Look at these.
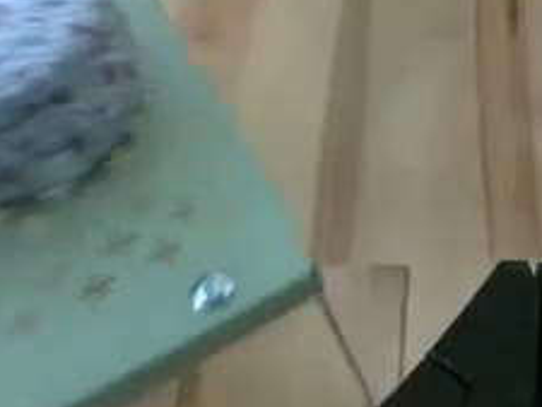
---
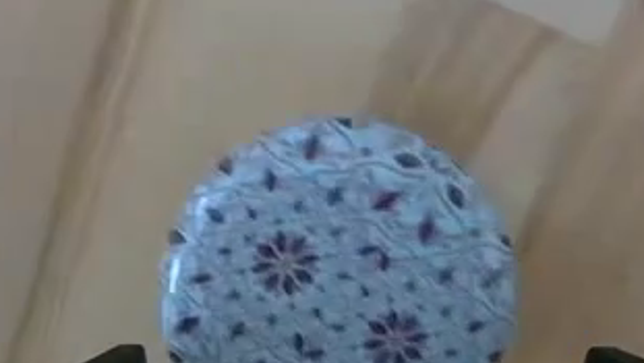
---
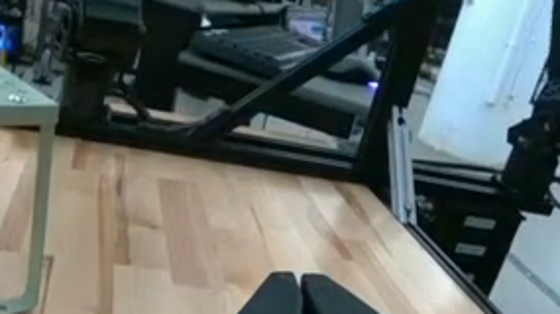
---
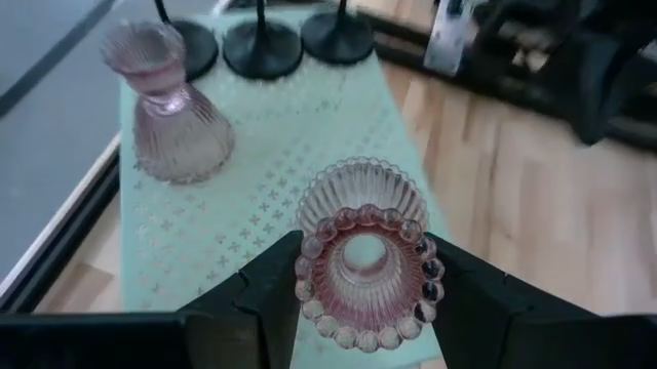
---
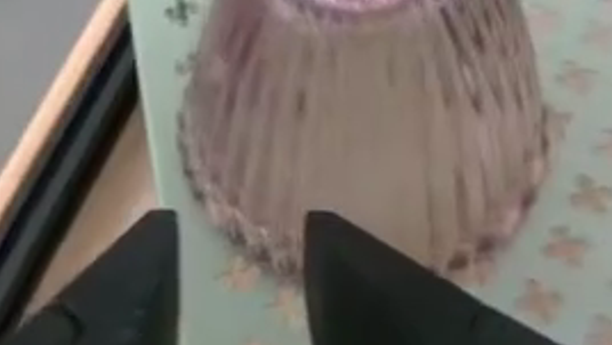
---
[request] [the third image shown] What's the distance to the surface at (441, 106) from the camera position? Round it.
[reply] 382cm
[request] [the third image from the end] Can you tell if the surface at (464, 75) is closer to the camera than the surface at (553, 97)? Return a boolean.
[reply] False
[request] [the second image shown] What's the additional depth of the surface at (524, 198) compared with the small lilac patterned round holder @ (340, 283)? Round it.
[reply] 4cm
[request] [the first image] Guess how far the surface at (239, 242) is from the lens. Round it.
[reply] 19cm
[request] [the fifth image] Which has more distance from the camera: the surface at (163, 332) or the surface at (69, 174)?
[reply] The surface at (69, 174)
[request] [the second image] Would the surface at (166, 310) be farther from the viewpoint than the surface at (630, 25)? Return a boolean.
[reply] False
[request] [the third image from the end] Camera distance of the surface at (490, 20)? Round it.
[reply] 363cm
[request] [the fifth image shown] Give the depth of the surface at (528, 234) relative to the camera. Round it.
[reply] 14cm
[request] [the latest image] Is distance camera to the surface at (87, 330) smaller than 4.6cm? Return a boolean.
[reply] False
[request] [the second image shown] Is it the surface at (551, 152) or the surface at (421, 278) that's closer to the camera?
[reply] The surface at (421, 278)
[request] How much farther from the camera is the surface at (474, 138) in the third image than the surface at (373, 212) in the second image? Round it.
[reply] 365cm
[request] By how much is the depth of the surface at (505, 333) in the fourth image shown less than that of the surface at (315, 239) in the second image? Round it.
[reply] 5cm
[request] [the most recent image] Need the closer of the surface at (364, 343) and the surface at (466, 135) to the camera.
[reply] The surface at (364, 343)
